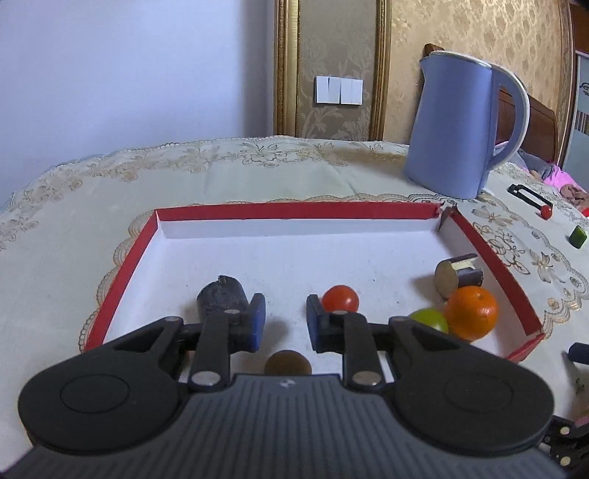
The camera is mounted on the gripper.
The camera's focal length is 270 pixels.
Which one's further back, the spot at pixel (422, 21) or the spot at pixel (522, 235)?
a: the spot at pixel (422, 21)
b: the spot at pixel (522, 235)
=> a
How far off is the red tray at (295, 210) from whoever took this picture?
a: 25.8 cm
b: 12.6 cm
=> a
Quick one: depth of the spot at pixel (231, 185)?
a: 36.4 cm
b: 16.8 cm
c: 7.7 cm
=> a
